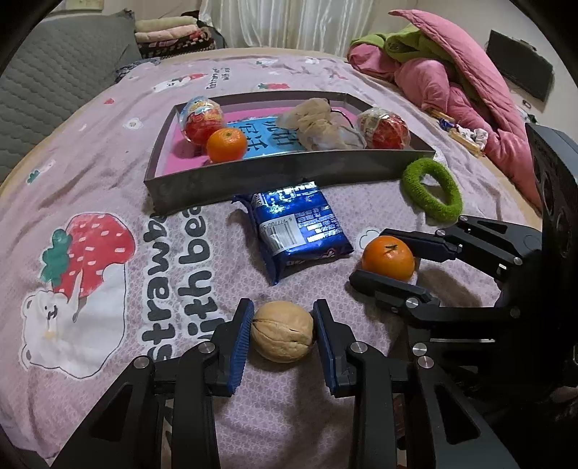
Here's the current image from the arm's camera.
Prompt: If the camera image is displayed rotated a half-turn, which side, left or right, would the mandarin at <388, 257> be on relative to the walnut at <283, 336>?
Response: Left

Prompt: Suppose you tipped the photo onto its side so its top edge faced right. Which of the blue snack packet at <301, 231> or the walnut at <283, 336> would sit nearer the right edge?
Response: The blue snack packet

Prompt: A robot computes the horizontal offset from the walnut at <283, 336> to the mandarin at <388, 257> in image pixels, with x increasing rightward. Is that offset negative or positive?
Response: Positive

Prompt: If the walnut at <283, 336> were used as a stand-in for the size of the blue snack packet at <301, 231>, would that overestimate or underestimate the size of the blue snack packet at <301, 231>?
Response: Underestimate

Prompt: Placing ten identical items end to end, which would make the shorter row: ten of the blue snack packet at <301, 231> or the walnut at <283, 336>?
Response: The walnut

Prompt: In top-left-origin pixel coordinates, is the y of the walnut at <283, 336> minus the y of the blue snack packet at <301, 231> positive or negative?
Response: Positive

